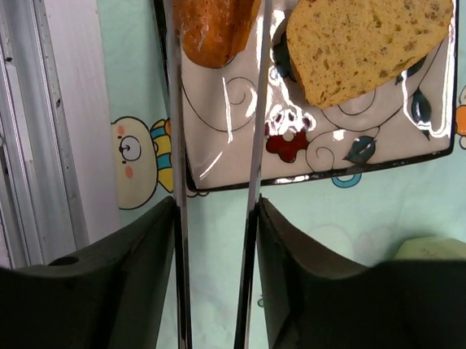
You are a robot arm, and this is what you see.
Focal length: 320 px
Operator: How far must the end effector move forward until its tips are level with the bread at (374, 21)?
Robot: 12.9 cm in the pointing direction.
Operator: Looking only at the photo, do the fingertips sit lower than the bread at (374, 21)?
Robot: Yes.
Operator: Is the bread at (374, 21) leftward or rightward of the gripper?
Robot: My answer: right.
